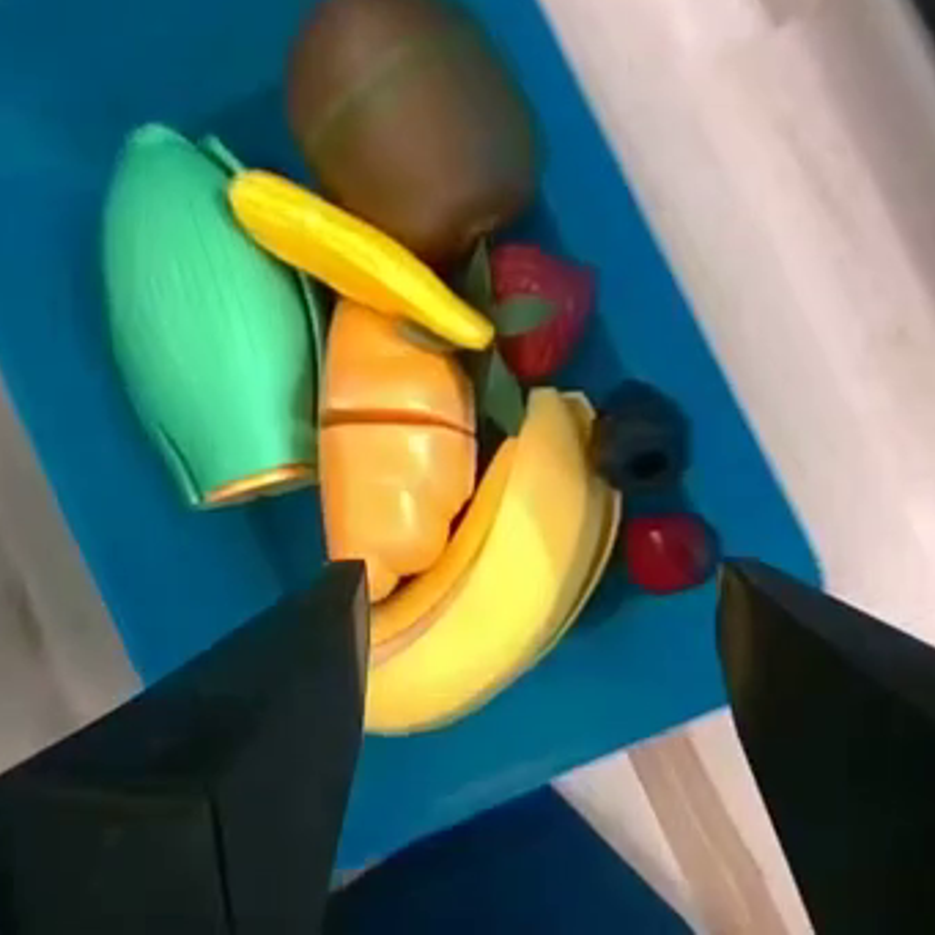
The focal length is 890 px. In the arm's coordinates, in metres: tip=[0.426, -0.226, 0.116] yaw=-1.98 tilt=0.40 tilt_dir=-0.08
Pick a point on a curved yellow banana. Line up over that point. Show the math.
Curved yellow banana: at (494, 593)
Where the gripper would land: (573, 534)
Gap right in the image ≈ -0.017 m
Gap up in the image ≈ -0.013 m
Image right, in the arm's axes = (cos(yaw), sin(yaw)) = (cos(-1.98), sin(-1.98)) = (-0.398, -0.917)
Image up, in the arm's axes = (-sin(yaw), cos(yaw)) = (0.917, -0.398)
Move = gap right × image right + gap up × image up = -0.017 × (-0.398, -0.917) + (-0.013) × (0.917, -0.398) = (-0.005, 0.021) m
Target = tip + move = (0.426, -0.226) + (-0.005, 0.021) = (0.421, -0.205) m
Distance to move = √((-0.005)² + 0.021²) = 0.022 m
Lined up already (within 0.02 m)? 0.022 ≥ 0.02, so no
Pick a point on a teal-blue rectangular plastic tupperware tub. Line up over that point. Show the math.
Teal-blue rectangular plastic tupperware tub: at (15, 113)
Where the gripper would land: (573, 534)
Gap right in the image ≈ -0.125 m
Gap up in the image ≈ 0.094 m
Image right, in the arm's axes = (cos(yaw), sin(yaw)) = (cos(-1.98), sin(-1.98)) = (-0.398, -0.917)
Image up, in the arm's axes = (-sin(yaw), cos(yaw)) = (0.917, -0.398)
Move = gap right × image right + gap up × image up = -0.125 × (-0.398, -0.917) + 0.094 × (0.917, -0.398) = (0.136, 0.077) m
Target = tip + move = (0.426, -0.226) + (0.136, 0.077) = (0.562, -0.149) m
Distance to move = √(0.136² + 0.077²) = 0.156 m
Lined up already (within 0.02 m)? 0.156 ≥ 0.02, so no
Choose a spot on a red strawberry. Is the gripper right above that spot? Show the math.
Red strawberry: at (541, 305)
Where the gripper would land: (573, 534)
Gap right in the image ≈ -0.007 m
Gap up in the image ≈ 0.051 m
Image right, in the arm's axes = (cos(yaw), sin(yaw)) = (cos(-1.98), sin(-1.98)) = (-0.398, -0.917)
Image up, in the arm's axes = (-sin(yaw), cos(yaw)) = (0.917, -0.398)
Move = gap right × image right + gap up × image up = -0.007 × (-0.398, -0.917) + 0.051 × (0.917, -0.398) = (0.050, -0.014) m
Target = tip + move = (0.426, -0.226) + (0.050, -0.014) = (0.476, -0.240) m
Distance to move = √(0.050² + (-0.014)²) = 0.052 m
Lined up (within 0.02 m)? 0.052 ≥ 0.02, so no
